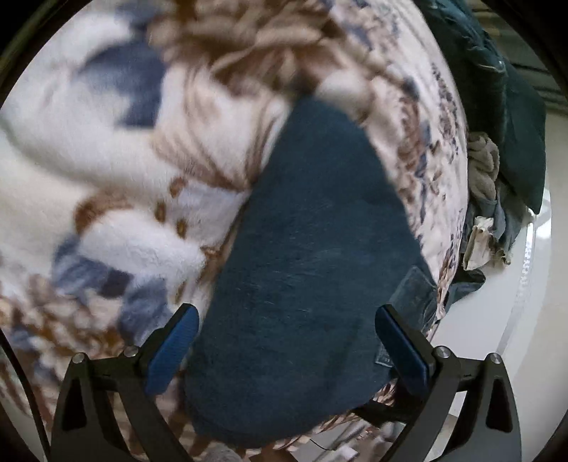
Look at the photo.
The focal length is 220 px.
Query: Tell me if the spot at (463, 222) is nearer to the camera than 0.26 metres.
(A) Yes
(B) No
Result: (B) No
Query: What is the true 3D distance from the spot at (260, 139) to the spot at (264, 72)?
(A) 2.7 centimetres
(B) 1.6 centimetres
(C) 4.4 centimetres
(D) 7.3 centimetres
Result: (C) 4.4 centimetres
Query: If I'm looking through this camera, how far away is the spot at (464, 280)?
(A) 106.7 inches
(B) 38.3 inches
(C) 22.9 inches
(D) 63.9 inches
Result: (C) 22.9 inches
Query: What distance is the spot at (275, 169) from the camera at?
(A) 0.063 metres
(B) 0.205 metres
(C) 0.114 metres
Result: (C) 0.114 metres
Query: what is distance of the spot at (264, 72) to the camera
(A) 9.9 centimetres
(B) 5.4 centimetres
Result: (A) 9.9 centimetres
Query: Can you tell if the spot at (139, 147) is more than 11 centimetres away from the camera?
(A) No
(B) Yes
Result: (A) No
